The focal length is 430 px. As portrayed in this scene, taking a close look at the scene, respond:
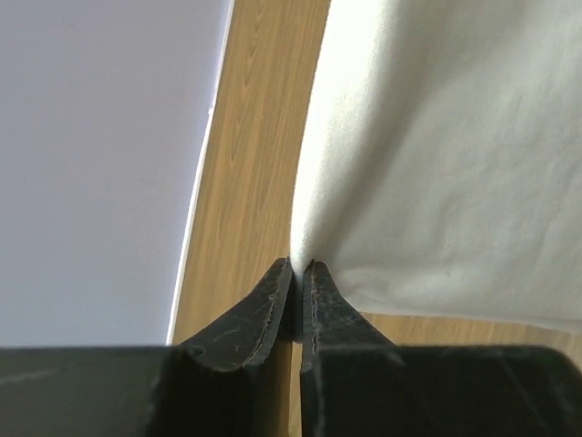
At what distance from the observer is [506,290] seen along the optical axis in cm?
17.3

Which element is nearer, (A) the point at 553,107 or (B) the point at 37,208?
(A) the point at 553,107

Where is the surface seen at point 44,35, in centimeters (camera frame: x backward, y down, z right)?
(-46.6, -19.1, -25.7)

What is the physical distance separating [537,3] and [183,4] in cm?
48.7

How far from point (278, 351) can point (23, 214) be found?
50.1 cm

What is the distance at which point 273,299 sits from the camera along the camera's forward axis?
10.5 centimetres

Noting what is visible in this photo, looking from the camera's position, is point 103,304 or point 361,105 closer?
point 361,105

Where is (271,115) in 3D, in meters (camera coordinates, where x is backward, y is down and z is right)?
(-0.488, -0.115, -0.021)

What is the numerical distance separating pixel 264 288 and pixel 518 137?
121 millimetres

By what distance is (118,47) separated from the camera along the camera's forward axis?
513 millimetres

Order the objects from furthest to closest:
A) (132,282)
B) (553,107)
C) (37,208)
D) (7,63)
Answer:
(132,282)
(37,208)
(7,63)
(553,107)

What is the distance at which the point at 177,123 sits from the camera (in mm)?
579

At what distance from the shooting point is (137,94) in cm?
53.9

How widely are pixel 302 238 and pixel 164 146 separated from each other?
1.606ft

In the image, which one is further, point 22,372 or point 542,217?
point 542,217

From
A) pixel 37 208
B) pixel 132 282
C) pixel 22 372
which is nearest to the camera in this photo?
pixel 22 372

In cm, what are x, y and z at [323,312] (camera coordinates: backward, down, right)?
(-9.5, 2.1, 0.7)

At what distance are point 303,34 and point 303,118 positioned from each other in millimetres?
92

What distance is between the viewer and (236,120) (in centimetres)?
54.0

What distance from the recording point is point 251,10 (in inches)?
21.01

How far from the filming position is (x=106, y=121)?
525mm

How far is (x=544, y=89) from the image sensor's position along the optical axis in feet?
0.523

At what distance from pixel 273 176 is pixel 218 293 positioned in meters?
0.169
